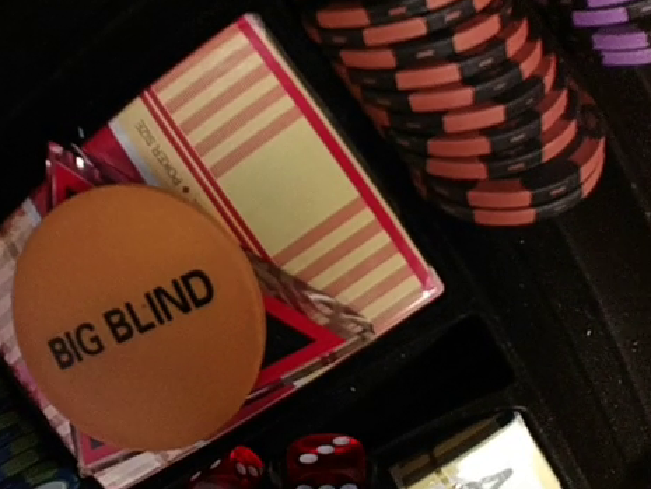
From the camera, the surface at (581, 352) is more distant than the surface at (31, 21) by 4 cm.
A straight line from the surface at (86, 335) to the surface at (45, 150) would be 4 cm long.
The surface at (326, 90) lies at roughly 9 cm from the camera.
